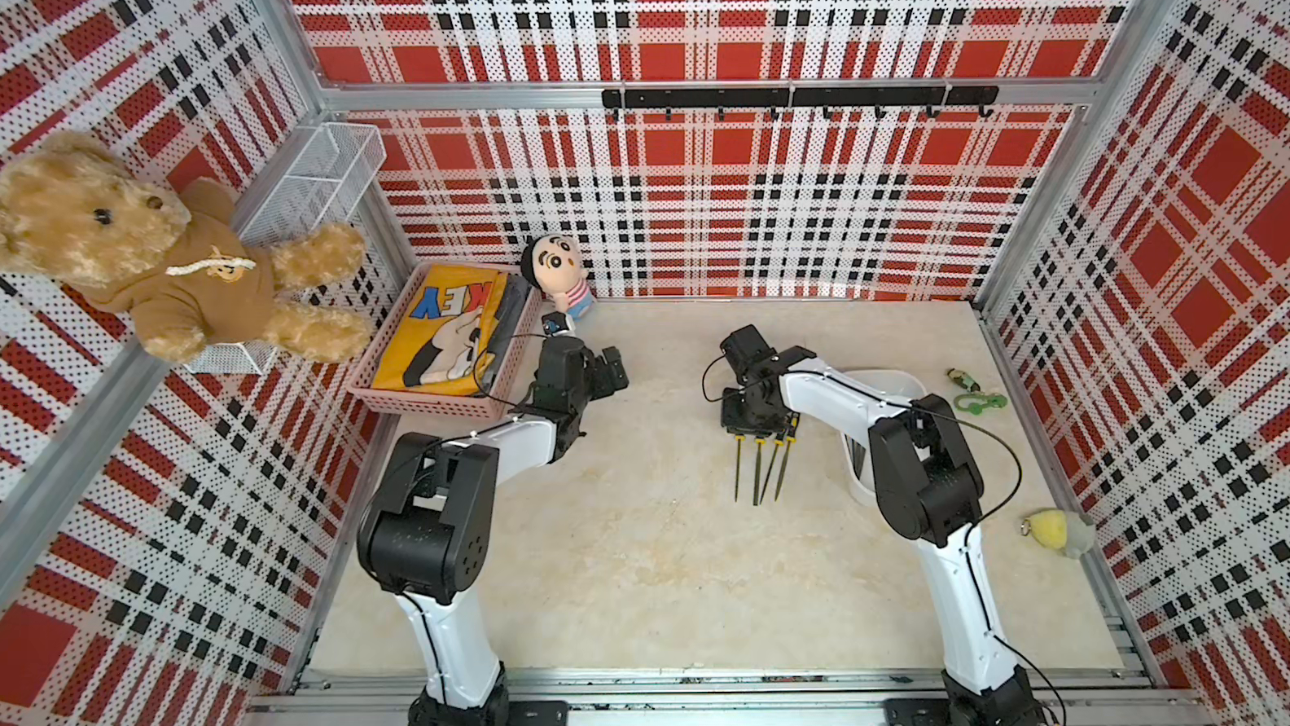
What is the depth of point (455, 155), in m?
1.014
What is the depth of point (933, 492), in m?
0.599
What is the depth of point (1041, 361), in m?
1.111
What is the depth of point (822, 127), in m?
0.995
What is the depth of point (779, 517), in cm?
94.3
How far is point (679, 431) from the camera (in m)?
1.047
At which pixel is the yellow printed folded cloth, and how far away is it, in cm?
(443, 339), 108.7 cm
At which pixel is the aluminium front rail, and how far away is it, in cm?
(734, 715), 77.5 cm
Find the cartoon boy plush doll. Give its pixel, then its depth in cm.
(552, 261), 110.6 cm
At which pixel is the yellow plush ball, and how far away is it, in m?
(1049, 525), 0.877 m
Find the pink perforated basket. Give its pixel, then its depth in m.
(446, 404), 1.021 m
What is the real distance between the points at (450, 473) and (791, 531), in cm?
55.9
